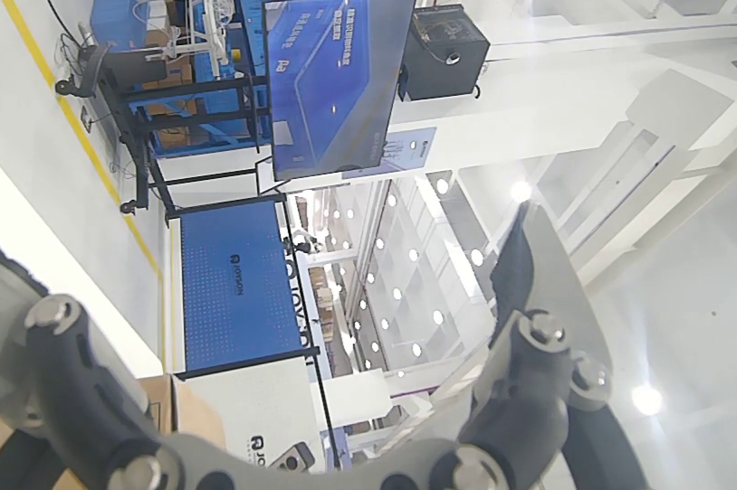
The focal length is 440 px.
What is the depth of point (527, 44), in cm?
380.1
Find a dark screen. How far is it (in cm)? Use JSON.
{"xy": [337, 86], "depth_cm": 257.3}
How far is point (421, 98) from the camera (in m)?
3.648
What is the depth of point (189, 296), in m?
3.517
